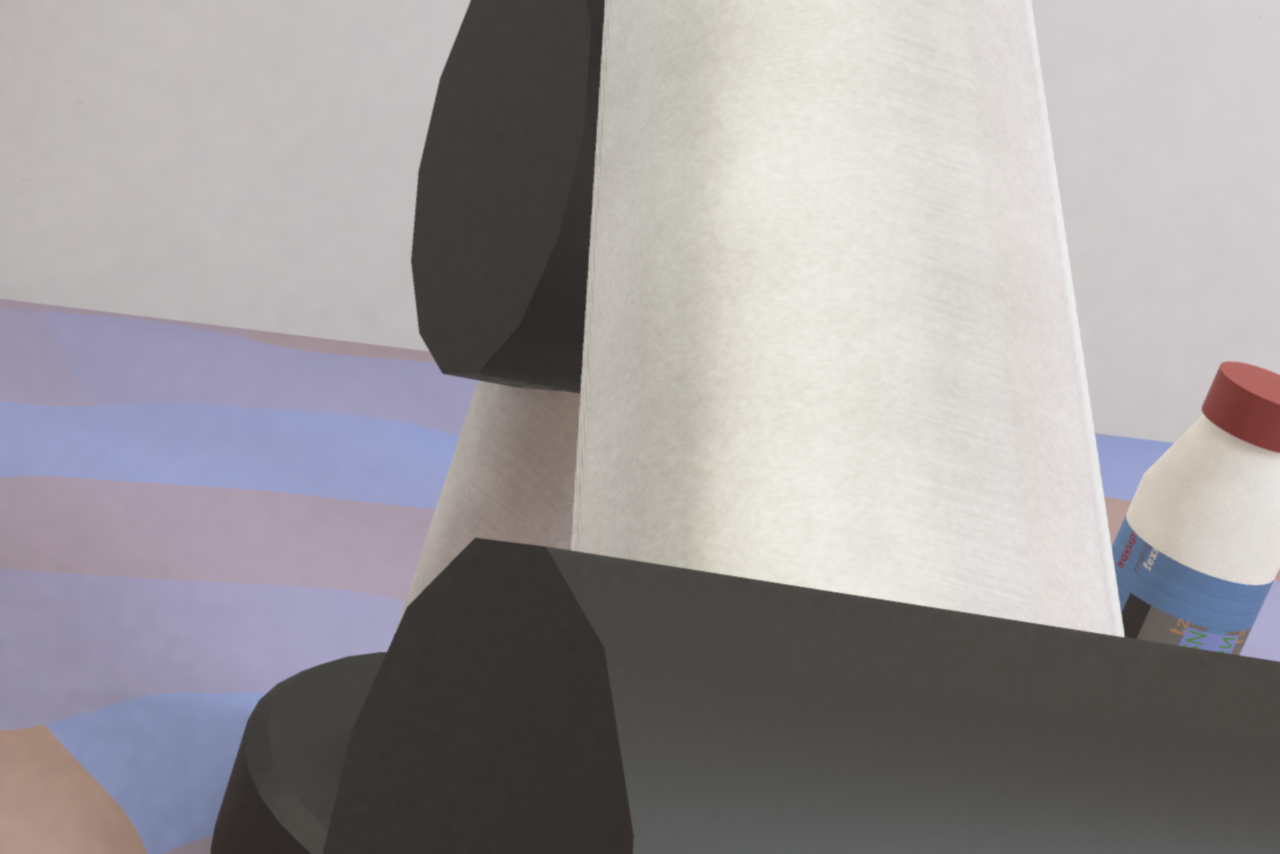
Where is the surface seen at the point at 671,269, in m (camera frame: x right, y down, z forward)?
(0.004, -0.019, 0.322)

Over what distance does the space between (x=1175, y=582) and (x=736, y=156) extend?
405 mm

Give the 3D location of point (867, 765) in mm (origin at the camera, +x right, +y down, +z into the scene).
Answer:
(21, 31, 237)

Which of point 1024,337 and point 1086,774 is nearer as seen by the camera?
point 1086,774

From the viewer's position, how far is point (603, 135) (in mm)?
366

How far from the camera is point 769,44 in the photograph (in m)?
0.346

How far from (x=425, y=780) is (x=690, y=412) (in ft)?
0.189

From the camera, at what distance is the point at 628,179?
1.140ft

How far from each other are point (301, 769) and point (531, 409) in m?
0.094

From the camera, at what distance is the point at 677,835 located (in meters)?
0.223

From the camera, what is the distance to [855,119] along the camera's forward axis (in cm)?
33.2

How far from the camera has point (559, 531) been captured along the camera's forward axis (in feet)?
1.644

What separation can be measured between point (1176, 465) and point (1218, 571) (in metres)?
0.031

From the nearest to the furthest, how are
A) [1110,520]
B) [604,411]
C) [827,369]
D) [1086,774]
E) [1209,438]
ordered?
[1086,774] < [827,369] < [604,411] < [1209,438] < [1110,520]

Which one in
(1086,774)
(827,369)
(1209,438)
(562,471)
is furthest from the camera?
(1209,438)

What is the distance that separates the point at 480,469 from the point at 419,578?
0.034 m

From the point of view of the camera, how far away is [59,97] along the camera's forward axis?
0.774 m

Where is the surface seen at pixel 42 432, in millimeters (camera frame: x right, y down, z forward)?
(-165, 2, 720)

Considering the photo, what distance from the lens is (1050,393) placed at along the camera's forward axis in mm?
311

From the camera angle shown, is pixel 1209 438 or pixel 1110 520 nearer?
pixel 1209 438

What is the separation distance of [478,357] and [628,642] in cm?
24.8

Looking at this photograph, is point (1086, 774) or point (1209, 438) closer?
point (1086, 774)

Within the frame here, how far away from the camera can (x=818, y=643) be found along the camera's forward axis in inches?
9.80
